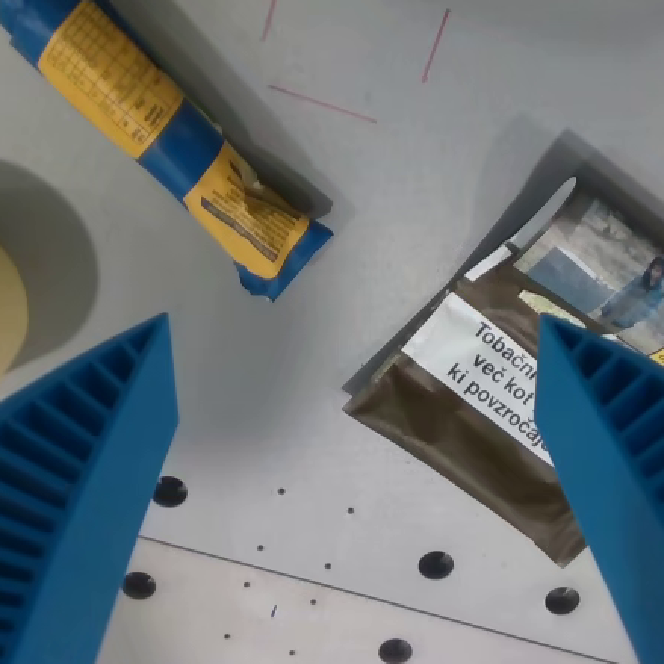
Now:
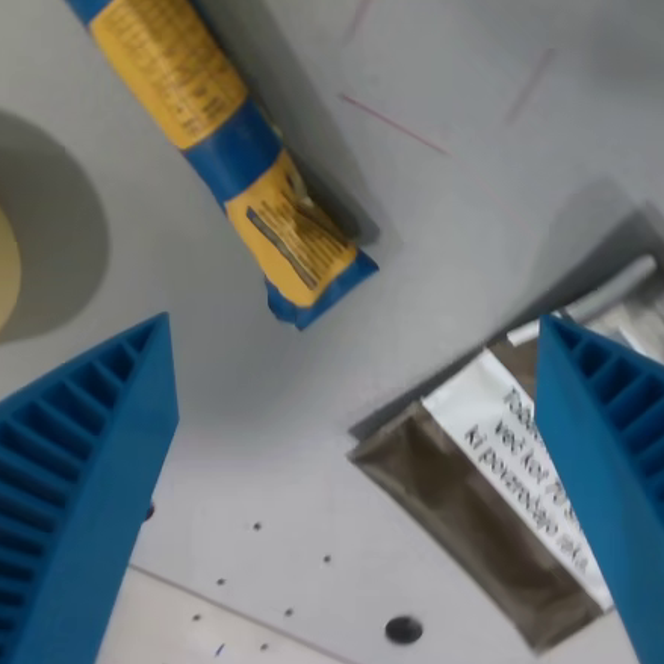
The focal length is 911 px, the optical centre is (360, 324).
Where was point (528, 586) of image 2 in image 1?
[536, 502]
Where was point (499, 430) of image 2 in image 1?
[478, 363]
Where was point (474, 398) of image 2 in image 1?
[448, 338]
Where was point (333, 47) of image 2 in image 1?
[254, 45]
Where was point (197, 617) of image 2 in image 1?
[247, 584]
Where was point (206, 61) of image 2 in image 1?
[141, 76]
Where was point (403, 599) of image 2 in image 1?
[428, 536]
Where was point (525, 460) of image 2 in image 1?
[508, 386]
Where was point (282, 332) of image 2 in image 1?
[257, 306]
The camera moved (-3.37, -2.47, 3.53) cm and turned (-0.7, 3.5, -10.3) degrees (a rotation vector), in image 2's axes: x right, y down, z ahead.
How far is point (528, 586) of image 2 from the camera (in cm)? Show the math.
Same point in image 1: (536, 502)
Lens distortion: small
Corrected for the turn = (536, 502) rotated by (0.7, -3.5, 10.3) degrees = (446, 512)
Disparity in x = 446 - 528 = -82 px
Pixels from centre = 446 - 360 = 86 px
Depth = (focal length * move right - pixels from centre * move ahead) / disparity = (911 * (-3.37) - 86 * 3.53) / (-82) = (-3070.07 - 303.58) / (-82) = -3373.65 / (-82) = 41.1 cm
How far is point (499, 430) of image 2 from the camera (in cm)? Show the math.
Same point in image 1: (478, 363)
Lens distortion: small
Corrected for the turn = (478, 363) rotated by (0.7, -3.5, 10.3) degrees = (414, 367)
Disparity in x = 414 - 499 = -85 px
Pixels from centre = 414 - 360 = 54 px
Depth = (focal length * move right - pixels from centre * move ahead) / disparity = (911 * (-3.37) - 54 * 3.53) / (-85) = (-3070.07 - 190.62) / (-85) = -3260.69 / (-85) = 38.4 cm
